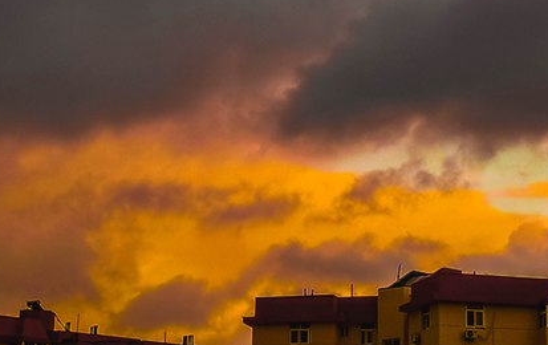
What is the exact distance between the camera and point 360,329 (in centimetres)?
7897

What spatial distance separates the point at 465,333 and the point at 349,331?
10373mm

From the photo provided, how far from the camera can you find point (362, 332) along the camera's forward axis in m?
78.9

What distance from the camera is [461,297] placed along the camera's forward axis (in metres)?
70.4

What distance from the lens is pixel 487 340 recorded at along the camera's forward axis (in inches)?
2762

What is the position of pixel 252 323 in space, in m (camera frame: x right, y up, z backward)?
(-1.10, -8.07, -80.29)

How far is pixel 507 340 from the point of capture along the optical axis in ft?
231

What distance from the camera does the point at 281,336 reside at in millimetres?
79559

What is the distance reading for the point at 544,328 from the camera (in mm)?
69943

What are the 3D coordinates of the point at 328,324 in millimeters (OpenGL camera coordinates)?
(2907, -8034, -78734)

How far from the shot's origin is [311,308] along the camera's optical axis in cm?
7928

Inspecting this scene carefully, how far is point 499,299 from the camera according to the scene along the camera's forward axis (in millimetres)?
70559

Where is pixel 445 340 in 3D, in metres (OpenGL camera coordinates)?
(8.09, -7.94, -69.84)
